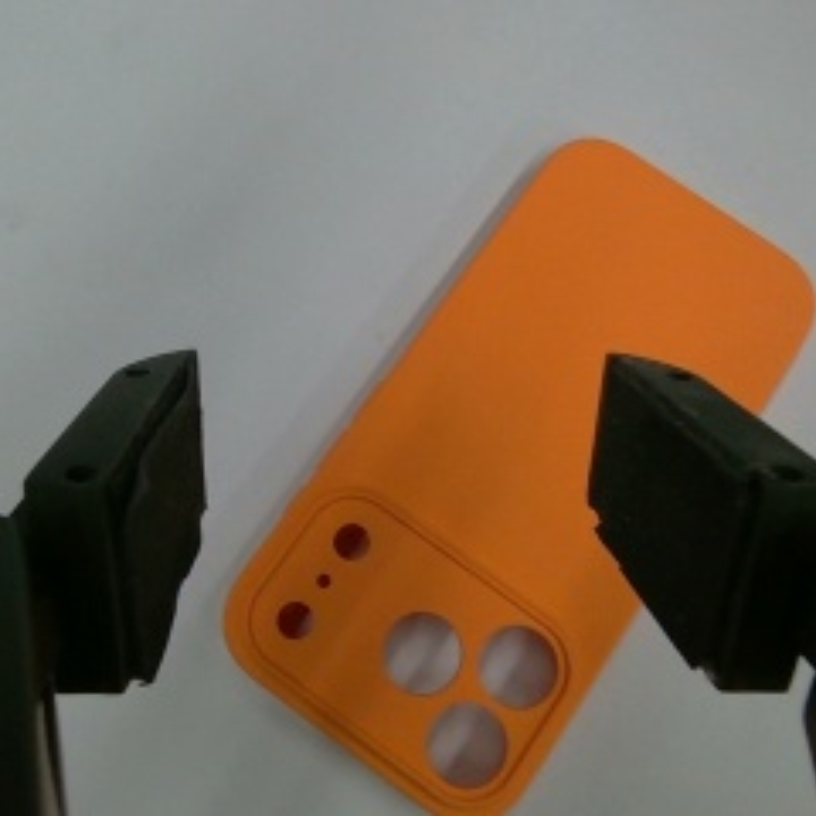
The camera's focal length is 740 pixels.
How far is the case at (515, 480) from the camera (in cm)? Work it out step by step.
True span ~ 15.3 cm
Edges: (340, 744), (702, 201)
Span in pixels = sqrt((702 - 340)**2 + (744 - 201)**2) = 653 px
Depth = focal length * true span / span in pixels = 740 * 15.3 / 653 = 17.3 cm
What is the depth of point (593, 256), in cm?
17.8
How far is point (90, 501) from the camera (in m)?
0.071
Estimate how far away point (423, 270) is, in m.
0.188
